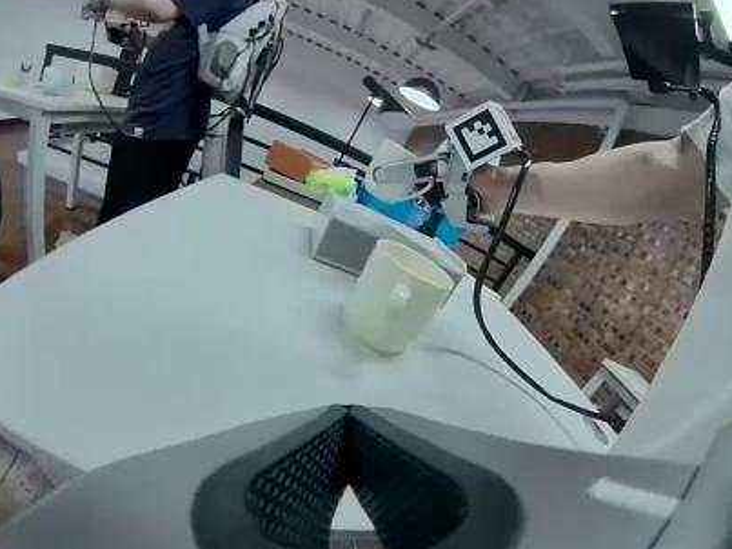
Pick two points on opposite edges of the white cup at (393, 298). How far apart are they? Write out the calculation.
Actual size ~ 7.4 cm
Edge pixels: (361, 277), (427, 321)
Apparent size = sqrt((427 - 361)**2 + (321 - 277)**2) = 79 px
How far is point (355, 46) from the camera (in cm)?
419.9
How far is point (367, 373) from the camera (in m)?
0.23
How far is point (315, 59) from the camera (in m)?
4.54
